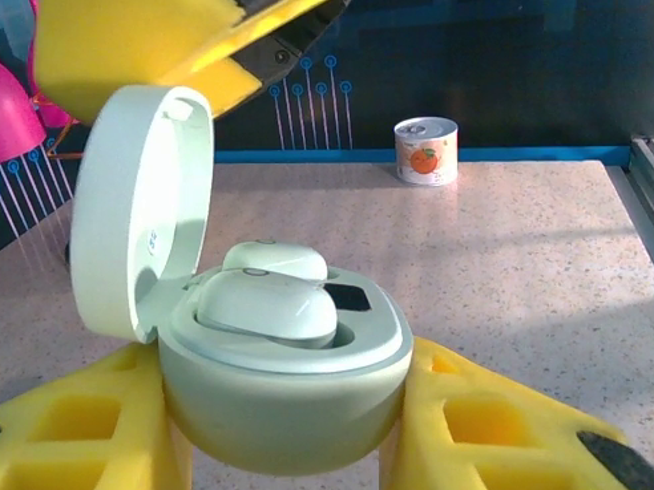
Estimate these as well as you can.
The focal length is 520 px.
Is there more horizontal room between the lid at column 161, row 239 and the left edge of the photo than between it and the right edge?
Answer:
no
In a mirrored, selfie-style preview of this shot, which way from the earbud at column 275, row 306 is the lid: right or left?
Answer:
right
